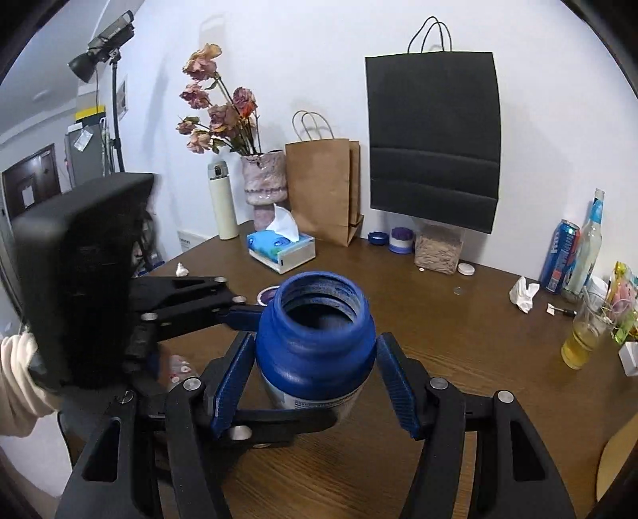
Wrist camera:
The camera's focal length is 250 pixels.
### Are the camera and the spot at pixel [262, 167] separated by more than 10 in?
Yep.

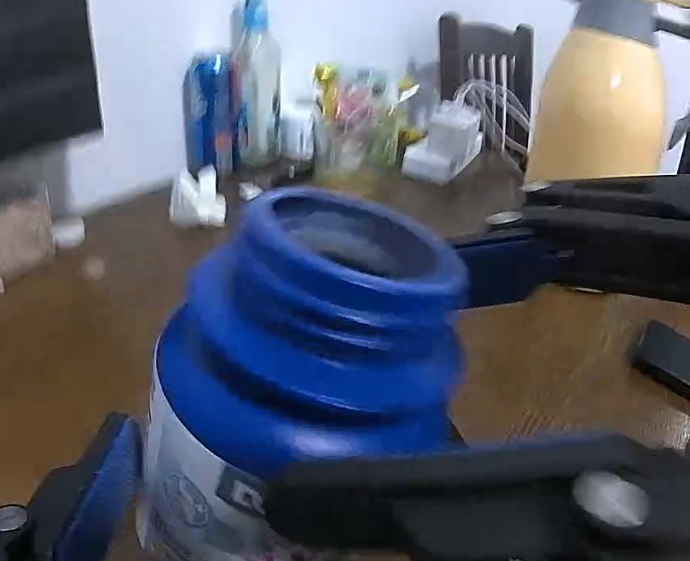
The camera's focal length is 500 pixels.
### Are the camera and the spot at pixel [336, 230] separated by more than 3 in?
Yep.

